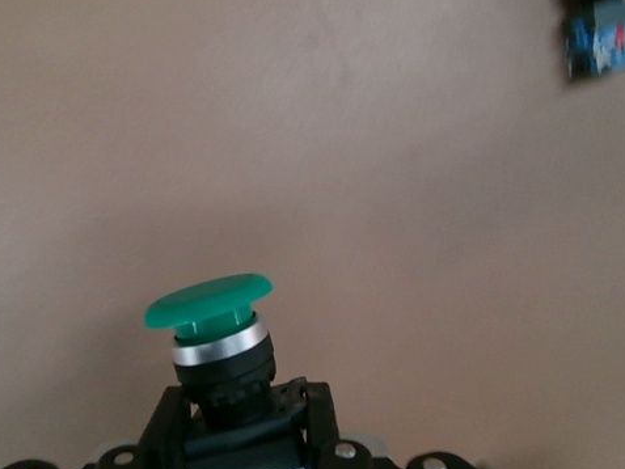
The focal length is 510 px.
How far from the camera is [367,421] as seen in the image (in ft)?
1.142

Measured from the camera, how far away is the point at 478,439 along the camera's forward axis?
363 millimetres

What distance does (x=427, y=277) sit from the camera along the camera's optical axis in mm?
339

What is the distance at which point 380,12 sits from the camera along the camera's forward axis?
1.011ft

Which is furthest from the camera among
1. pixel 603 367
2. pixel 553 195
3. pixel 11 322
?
pixel 603 367

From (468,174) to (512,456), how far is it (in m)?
0.203

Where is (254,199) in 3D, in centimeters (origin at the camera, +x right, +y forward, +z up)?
(-3.6, 31.5, 2.2)

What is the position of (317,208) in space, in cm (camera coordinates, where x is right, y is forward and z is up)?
(0.3, 32.1, 1.6)

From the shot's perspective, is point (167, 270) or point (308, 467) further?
point (167, 270)

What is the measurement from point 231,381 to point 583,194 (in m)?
0.299

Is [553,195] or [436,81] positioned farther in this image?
[553,195]

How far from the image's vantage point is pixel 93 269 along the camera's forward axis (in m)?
0.306

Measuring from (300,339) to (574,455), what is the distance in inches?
8.62

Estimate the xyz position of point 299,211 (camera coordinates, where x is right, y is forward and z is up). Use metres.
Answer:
(-0.009, 0.320, 0.015)

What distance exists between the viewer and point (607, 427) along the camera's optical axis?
1.233 ft

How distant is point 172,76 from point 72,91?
59mm

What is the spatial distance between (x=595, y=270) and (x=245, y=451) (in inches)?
12.07

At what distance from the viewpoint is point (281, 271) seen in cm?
32.4

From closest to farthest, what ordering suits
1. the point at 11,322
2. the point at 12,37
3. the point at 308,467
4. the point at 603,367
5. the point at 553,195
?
the point at 308,467, the point at 12,37, the point at 11,322, the point at 553,195, the point at 603,367

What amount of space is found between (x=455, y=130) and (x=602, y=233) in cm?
12.6

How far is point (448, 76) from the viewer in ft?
1.051

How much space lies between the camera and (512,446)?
36.7cm
